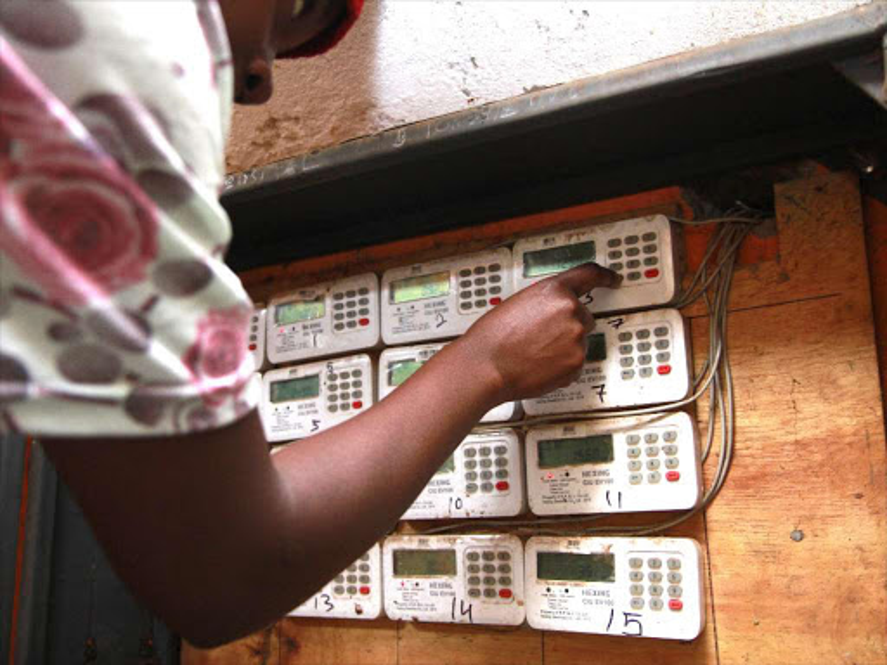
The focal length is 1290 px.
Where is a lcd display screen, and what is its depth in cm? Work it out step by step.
Pixel: (576, 567)
Edges: (536, 565), (615, 568)
Apparent size = sqrt((615 - 536)^2 + (568 - 565)^2) = 79 px
Real size ≈ 6.4 cm
Depth = focal length * real size / apparent size = 1290 * 6.4 / 79 = 104.5 cm
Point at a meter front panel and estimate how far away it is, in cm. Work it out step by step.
Pixel: (615, 586)
Edges: (525, 579), (702, 593)
Apparent size = sqrt((702 - 525)^2 + (593 - 579)^2) = 178 px
Real size ≈ 13.8 cm
Depth = focal length * real size / apparent size = 1290 * 13.8 / 178 = 100.0 cm
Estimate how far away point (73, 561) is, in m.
1.263
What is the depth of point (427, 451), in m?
0.775
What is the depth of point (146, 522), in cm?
64.8
